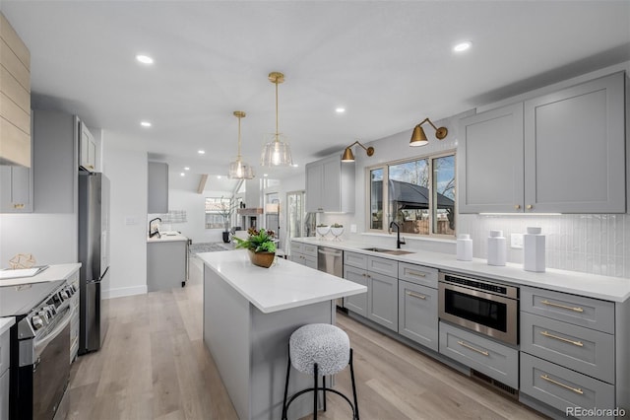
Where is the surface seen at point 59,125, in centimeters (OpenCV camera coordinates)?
(-231, -76, 256)

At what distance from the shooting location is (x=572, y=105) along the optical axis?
204 cm

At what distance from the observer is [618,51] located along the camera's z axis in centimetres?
188

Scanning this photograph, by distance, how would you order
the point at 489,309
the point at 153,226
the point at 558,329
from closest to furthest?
the point at 558,329, the point at 489,309, the point at 153,226

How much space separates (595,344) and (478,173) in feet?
4.85

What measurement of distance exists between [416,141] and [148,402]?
3152 mm

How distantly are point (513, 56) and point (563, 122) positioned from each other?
646mm

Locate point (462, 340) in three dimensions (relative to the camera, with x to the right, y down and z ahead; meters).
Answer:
(1.25, 1.11, 2.40)

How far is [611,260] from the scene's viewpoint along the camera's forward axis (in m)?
2.09

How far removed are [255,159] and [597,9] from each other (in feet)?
16.3

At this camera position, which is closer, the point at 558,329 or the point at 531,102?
the point at 558,329

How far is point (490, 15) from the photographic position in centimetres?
152

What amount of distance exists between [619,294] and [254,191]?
33.3 feet

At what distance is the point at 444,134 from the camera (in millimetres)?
3197

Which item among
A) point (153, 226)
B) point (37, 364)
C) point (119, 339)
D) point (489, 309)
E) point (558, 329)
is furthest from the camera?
point (153, 226)

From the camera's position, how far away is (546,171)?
7.13ft

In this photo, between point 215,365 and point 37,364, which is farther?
point 215,365

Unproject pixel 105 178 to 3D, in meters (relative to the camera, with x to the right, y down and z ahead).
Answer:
(-2.30, -0.34, 3.12)

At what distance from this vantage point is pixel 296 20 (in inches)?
61.5

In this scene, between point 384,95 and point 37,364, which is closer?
point 37,364

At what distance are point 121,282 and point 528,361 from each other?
526cm

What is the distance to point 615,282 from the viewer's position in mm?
1938

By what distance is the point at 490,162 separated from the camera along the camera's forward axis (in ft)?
8.29
